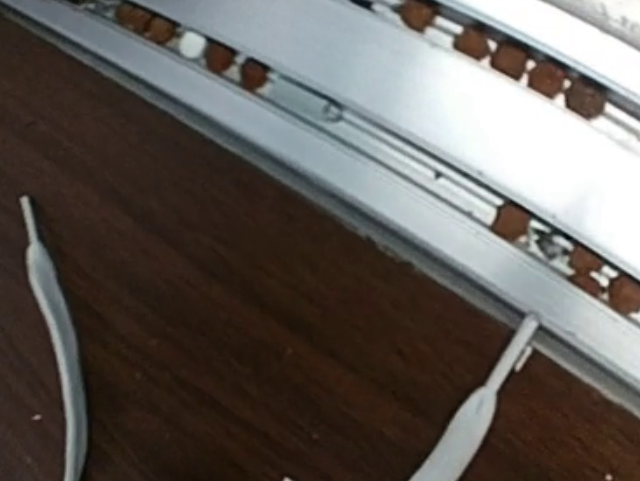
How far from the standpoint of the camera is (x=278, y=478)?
0.473 feet

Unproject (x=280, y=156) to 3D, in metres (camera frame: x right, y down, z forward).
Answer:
(-0.009, -0.020, 0.138)

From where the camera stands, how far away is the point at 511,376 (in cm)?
11.7

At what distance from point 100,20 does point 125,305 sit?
8.6 centimetres

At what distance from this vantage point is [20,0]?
0.180 metres

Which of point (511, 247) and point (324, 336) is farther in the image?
point (324, 336)

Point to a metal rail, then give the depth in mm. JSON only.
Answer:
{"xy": [548, 191], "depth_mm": 111}

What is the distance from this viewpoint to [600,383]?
10.9 cm

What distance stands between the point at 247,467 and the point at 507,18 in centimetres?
12.7

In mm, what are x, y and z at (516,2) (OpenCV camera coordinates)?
(40, -49, 110)

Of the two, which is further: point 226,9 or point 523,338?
point 226,9

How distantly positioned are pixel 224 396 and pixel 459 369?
63 millimetres

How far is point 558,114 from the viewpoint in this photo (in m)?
0.109

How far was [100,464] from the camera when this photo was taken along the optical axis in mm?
175

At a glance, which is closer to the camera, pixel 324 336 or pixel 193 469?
pixel 324 336

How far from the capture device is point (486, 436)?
120 mm

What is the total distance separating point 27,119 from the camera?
0.179 meters
